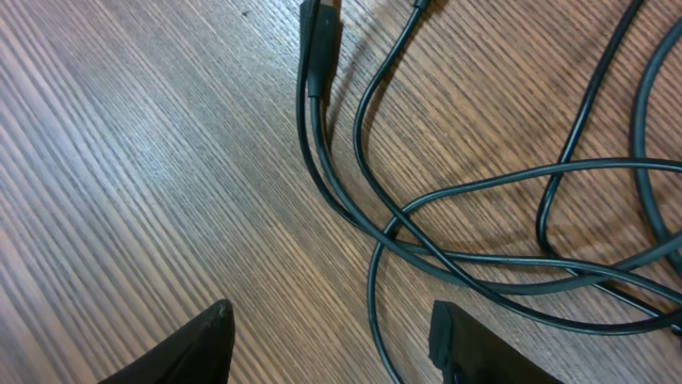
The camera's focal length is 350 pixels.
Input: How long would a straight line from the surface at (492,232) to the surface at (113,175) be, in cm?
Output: 18.5 cm.
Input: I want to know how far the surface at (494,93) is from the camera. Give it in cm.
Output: 13.6 cm.
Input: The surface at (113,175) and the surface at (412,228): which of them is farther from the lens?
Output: The surface at (113,175).
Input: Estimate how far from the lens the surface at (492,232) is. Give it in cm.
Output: 13.8 cm.
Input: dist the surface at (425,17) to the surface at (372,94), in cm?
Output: 3.7 cm.
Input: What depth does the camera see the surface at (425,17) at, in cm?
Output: 14.0 cm.
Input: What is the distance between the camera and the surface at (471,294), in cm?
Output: 14.1 cm.
